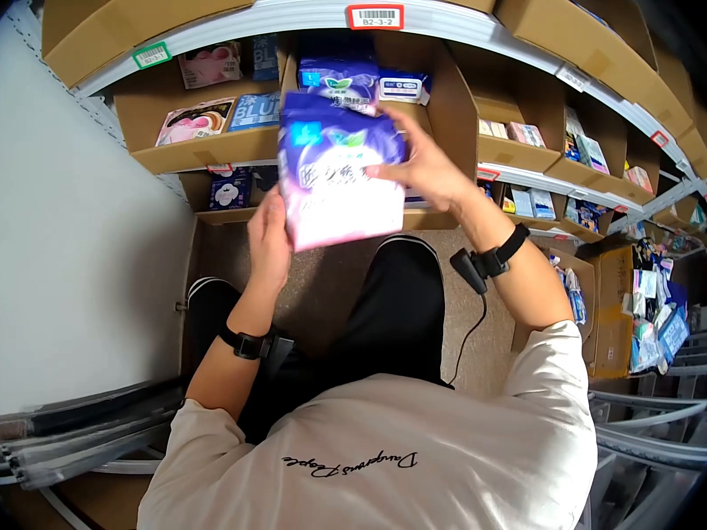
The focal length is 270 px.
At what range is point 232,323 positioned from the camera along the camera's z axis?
1.126ft

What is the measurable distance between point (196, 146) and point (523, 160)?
74.2 centimetres

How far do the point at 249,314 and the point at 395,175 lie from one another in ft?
0.858

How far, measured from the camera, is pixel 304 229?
1.100ft

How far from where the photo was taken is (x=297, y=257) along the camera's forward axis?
3.310ft

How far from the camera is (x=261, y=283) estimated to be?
13.09 inches

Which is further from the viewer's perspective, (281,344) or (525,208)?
(525,208)

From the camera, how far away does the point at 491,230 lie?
12.13 inches

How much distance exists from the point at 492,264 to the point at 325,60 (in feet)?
1.531

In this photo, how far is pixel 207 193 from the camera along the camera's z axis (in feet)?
2.754

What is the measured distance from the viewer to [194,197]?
2.487ft

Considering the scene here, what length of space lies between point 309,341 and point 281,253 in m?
0.630

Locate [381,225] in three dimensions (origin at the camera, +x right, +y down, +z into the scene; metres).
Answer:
(0.038, -0.053, 0.364)

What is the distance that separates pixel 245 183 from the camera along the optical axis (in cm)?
84.5

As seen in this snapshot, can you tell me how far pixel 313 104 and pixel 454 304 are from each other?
0.903 m

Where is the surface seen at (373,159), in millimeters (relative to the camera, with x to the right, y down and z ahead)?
(26, -131, 322)

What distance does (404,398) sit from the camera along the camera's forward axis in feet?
1.109

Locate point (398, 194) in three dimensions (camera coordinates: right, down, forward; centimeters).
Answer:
(6.0, -9.4, 35.4)

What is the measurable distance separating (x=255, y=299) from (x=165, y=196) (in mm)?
635
